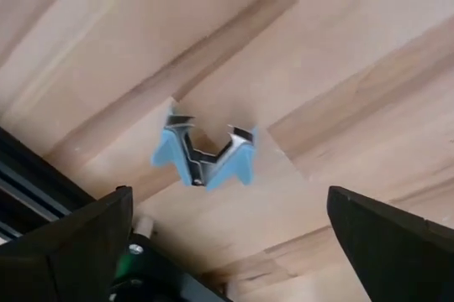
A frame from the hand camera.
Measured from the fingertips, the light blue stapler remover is 4.9cm away.
